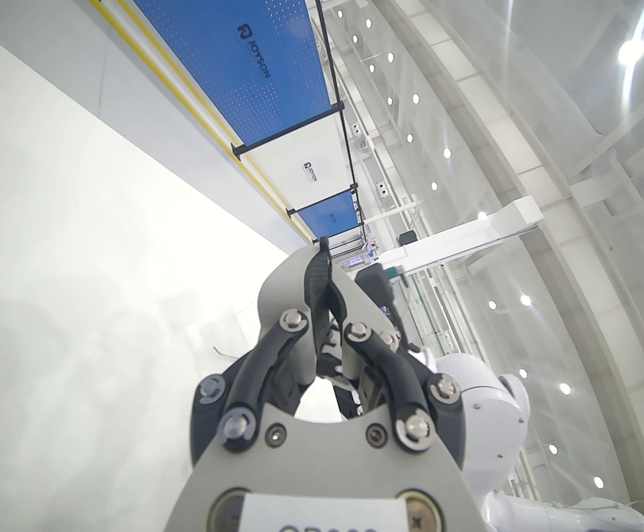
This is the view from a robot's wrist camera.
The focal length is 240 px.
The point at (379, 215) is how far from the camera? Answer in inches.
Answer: 216.1 in
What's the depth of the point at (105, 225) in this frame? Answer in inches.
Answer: 8.8 in
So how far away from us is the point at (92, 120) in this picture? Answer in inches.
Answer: 9.3 in
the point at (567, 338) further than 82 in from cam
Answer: yes
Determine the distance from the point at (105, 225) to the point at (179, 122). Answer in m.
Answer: 1.818 m
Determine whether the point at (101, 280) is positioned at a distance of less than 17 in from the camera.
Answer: yes
